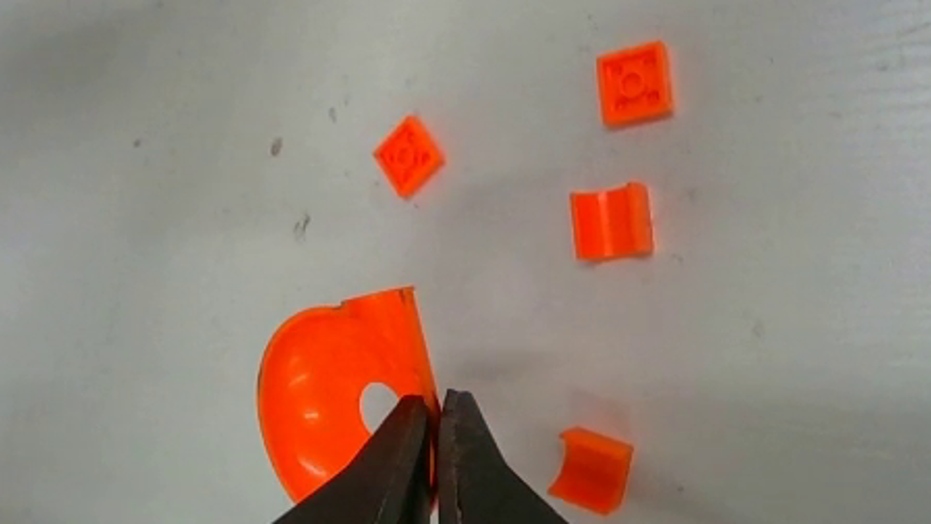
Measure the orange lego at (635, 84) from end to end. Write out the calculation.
Actual span ≈ 1.7 cm
Edges: (630, 48), (641, 122)
Apparent span = √((641 - 630)² + (122 - 48)²) = 75 px
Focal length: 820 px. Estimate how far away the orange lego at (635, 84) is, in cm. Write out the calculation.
Distance from the camera = focal length · actual span / apparent span = 820 · 1.7 / 75 = 18.6 cm
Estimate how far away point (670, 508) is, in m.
0.19
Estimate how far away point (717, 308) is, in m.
0.18
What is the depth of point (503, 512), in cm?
9.0
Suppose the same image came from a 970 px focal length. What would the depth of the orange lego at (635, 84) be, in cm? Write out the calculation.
Distance from the camera = focal length · actual span / apparent span = 970 · 1.7 / 75 = 22.0 cm
